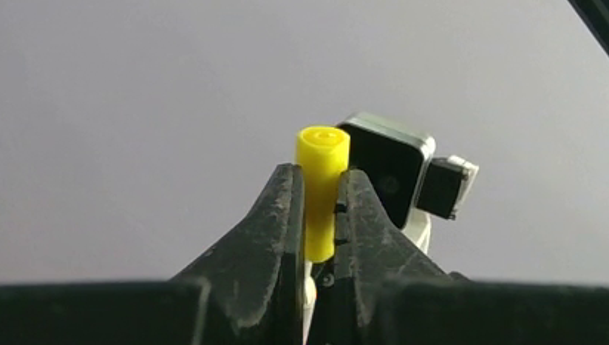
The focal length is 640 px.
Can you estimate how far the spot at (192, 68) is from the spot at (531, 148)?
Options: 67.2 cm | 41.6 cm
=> 41.6 cm
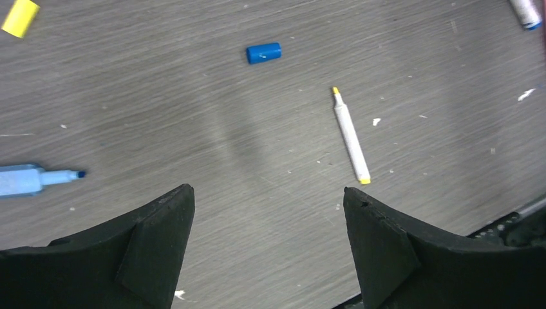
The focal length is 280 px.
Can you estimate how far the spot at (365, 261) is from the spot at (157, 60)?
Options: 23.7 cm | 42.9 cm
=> 23.7 cm
